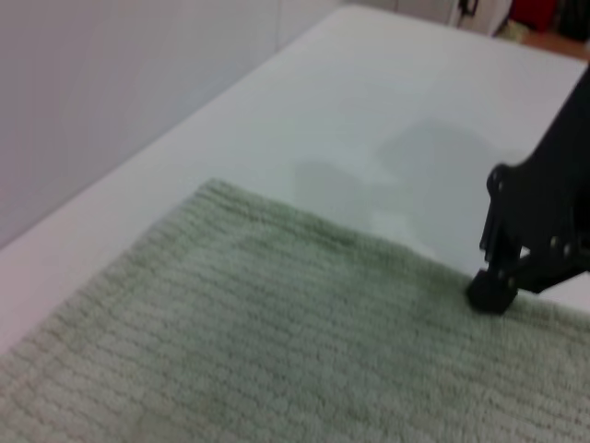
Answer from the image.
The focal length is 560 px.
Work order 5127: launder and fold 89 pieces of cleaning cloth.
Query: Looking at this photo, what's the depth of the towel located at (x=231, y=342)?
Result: Approximately 29.5 cm.
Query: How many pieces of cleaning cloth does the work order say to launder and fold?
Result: 89 pieces
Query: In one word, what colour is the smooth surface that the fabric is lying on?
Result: White
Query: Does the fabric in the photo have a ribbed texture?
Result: Yes, the fabric has rows of ridges running across it.
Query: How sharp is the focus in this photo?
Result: Soft and slightly blurry
